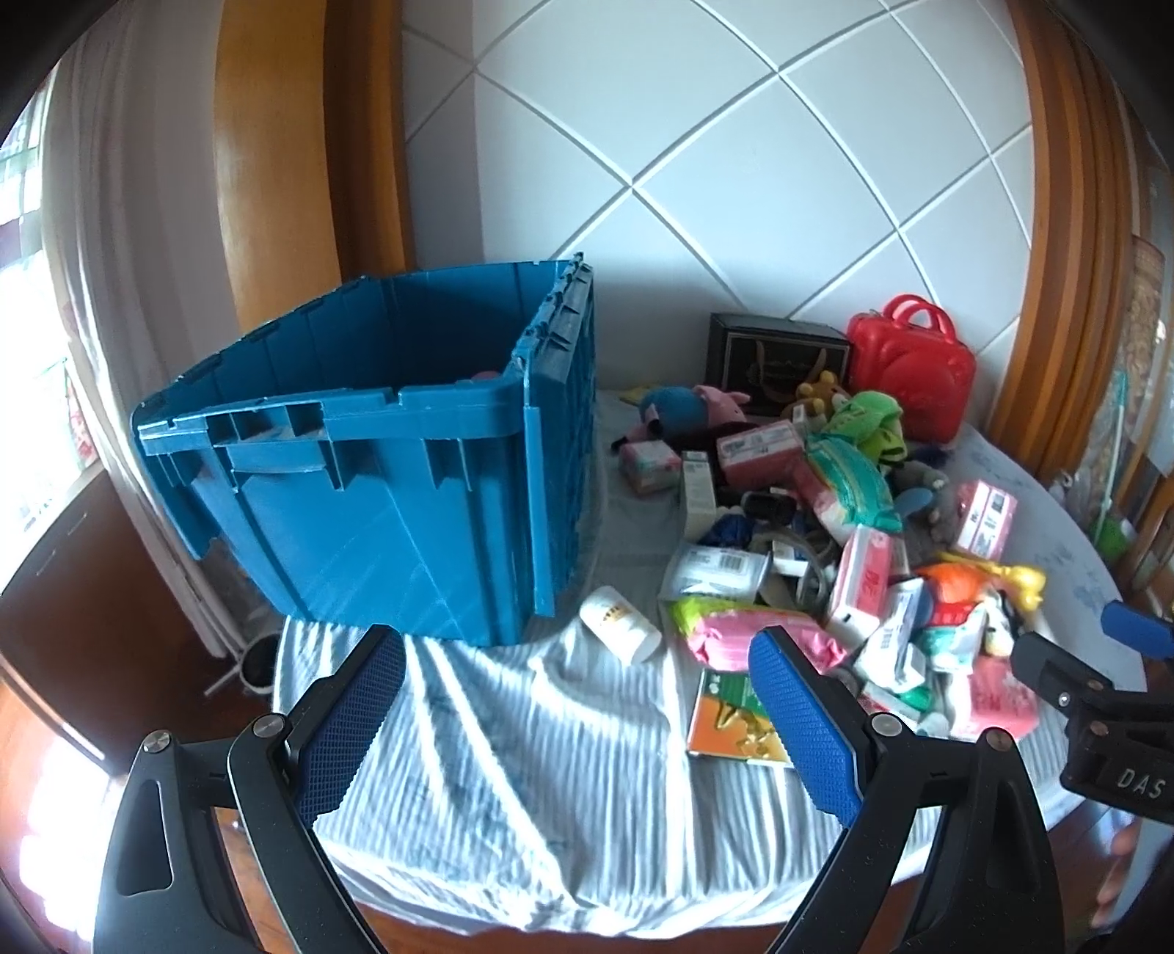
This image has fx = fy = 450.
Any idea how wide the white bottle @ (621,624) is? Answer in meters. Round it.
about 0.05 m
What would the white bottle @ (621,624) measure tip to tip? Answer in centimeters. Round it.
about 9 cm
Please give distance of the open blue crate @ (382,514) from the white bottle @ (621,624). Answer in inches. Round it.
about 9 in
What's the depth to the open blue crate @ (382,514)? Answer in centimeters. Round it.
about 33 cm
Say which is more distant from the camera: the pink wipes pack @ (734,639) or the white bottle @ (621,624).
the white bottle
